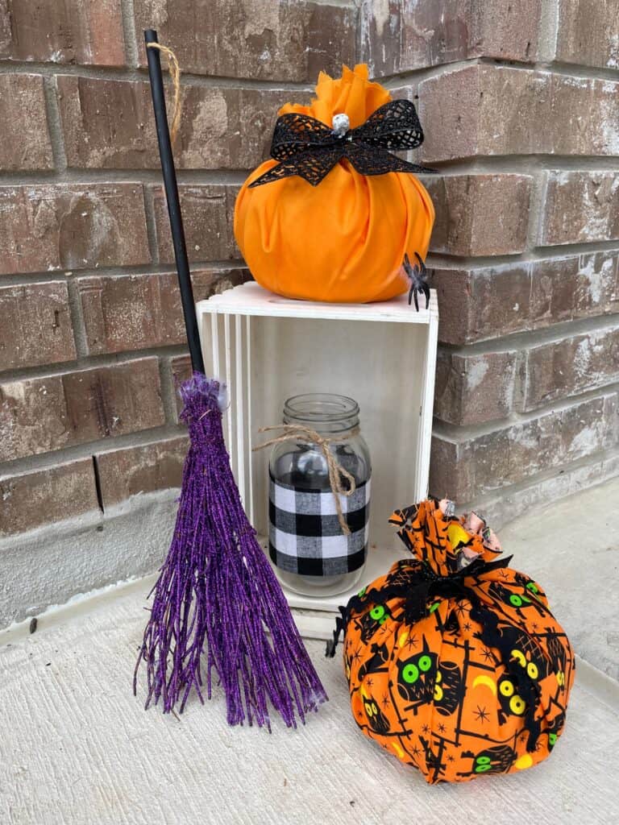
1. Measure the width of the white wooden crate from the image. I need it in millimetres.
about 224 millimeters
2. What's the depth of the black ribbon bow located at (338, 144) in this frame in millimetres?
about 738 millimeters
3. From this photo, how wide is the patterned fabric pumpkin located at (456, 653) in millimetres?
about 159 millimeters
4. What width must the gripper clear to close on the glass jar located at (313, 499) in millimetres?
about 90 millimeters
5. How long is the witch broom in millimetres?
about 560 millimeters
